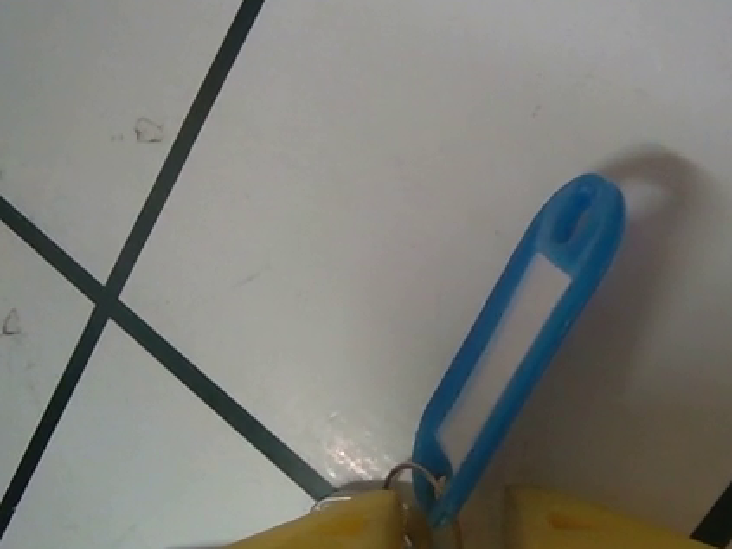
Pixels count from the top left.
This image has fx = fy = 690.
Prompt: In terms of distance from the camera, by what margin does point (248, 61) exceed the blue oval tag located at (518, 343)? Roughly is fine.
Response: 2 centimeters

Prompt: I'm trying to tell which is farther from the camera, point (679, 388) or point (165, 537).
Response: point (165, 537)

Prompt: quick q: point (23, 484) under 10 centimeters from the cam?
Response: nope

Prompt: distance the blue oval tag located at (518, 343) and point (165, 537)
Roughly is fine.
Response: 7 centimeters

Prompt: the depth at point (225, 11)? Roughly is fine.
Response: 12 centimeters

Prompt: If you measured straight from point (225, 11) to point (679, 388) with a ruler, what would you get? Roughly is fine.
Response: 9 centimeters

